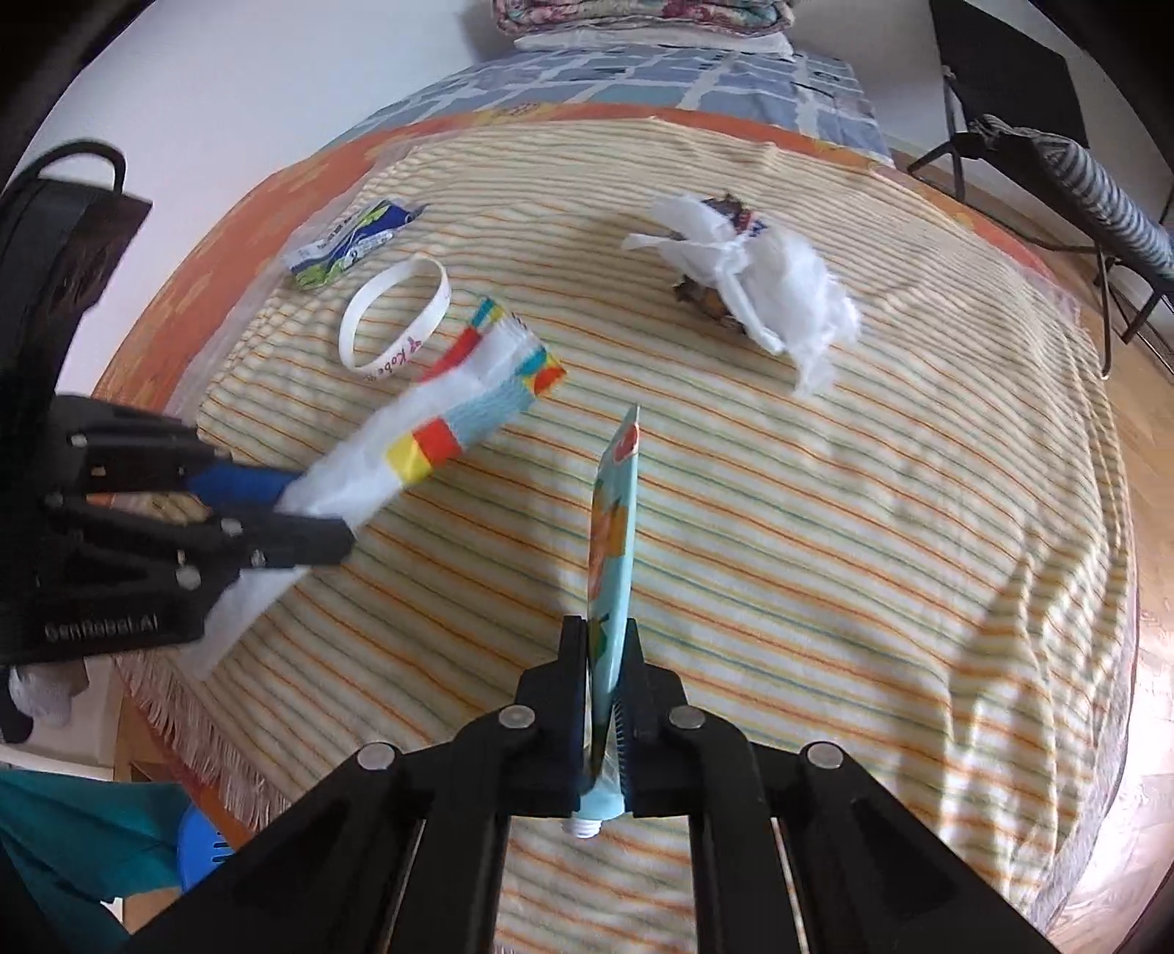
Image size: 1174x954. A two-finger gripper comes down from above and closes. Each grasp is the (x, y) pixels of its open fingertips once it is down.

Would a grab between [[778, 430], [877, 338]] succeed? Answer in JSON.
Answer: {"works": false, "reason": "slips"}

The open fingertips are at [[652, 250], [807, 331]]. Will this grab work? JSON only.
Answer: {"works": false, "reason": "finger_hits_object"}

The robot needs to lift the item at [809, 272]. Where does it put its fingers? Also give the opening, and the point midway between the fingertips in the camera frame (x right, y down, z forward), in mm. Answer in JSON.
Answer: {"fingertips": [[652, 250], [814, 374]], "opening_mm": 90, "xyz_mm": [54, -82, 158]}

